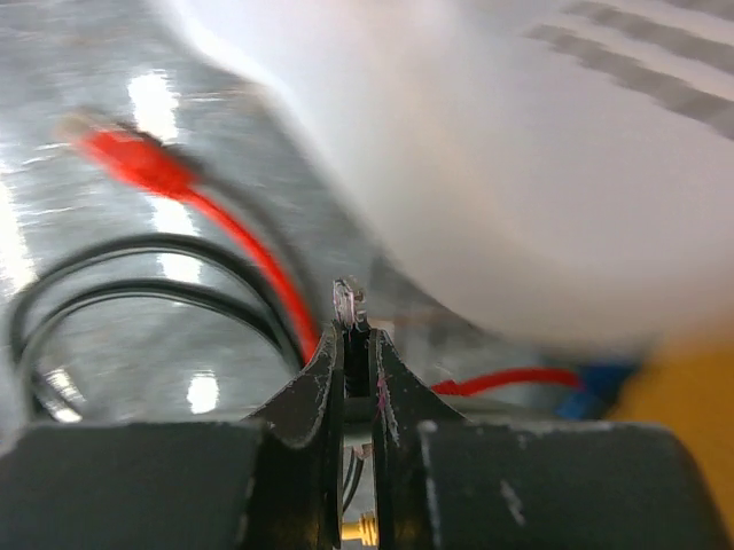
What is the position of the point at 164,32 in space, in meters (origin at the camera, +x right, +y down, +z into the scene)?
(-0.062, -0.075, 0.137)

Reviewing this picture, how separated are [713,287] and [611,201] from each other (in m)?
0.063

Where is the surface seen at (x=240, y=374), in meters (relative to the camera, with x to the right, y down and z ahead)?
(-0.055, 0.043, 0.197)

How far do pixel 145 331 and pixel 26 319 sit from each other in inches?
1.89

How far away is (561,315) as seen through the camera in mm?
187

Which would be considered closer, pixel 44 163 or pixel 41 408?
pixel 44 163

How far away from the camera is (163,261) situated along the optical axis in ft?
0.565

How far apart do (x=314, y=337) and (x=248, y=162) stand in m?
0.075

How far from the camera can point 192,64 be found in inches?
5.54

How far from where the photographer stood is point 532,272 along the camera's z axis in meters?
0.177

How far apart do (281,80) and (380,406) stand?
10.9 cm

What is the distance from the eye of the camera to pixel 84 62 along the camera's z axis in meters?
0.140

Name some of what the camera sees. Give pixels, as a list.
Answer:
- clear plug [348,293]

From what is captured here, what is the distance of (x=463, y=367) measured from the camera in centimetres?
19.8

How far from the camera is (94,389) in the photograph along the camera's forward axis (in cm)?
20.0

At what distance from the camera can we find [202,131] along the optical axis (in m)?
0.150

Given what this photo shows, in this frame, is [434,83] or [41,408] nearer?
[434,83]
